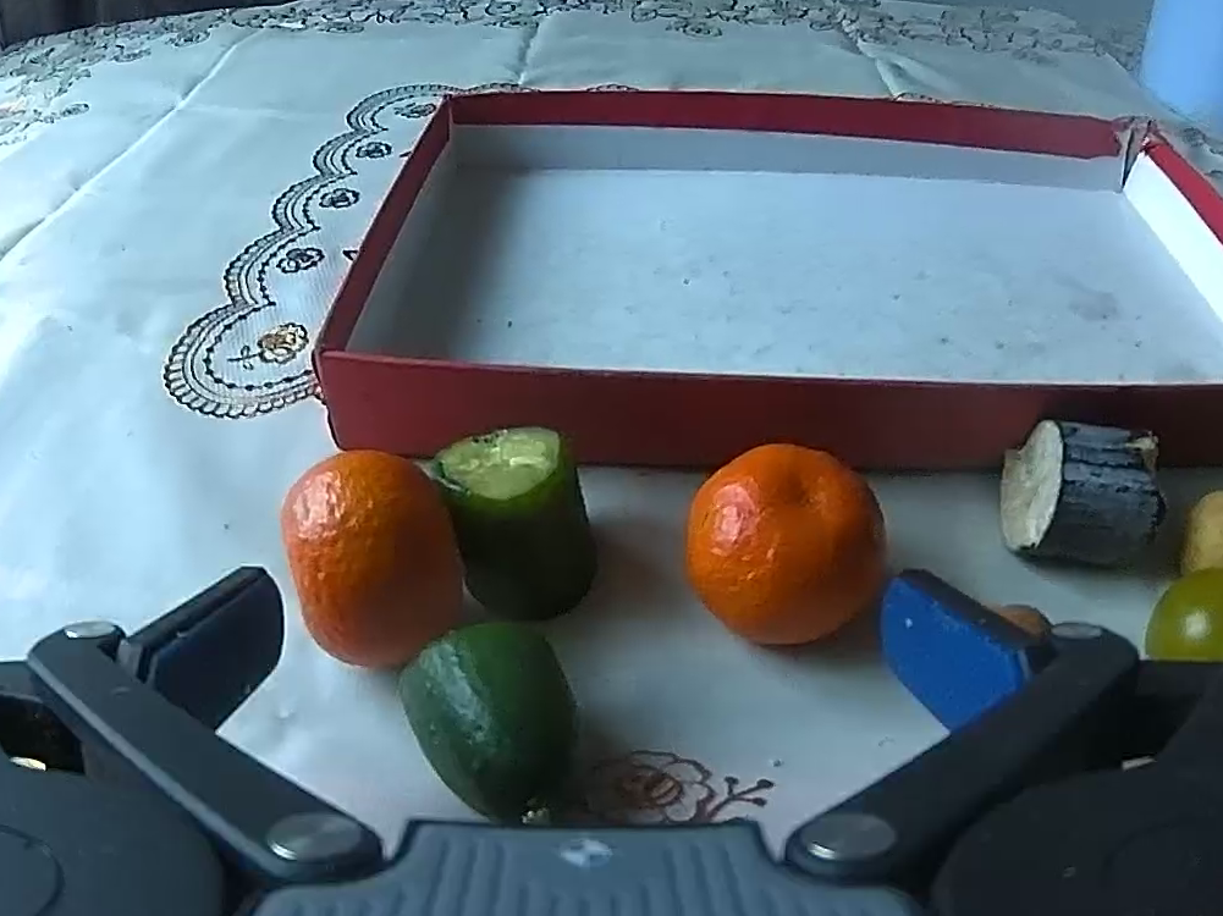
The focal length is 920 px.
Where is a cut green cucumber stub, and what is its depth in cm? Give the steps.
Pixel: (511, 486)
Edges: (494, 431), (547, 618)
Apparent size = sqrt((547 - 494)^2 + (618 - 431)^2) = 194 px
Physical size ≈ 4.4 cm
Depth = focal length * physical size / apparent size = 920 * 4.4 / 194 = 20.9 cm
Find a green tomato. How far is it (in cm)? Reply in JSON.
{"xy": [1210, 607], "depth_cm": 15.7}
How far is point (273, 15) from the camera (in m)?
0.635
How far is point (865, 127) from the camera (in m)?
0.366
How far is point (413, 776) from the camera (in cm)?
16.6
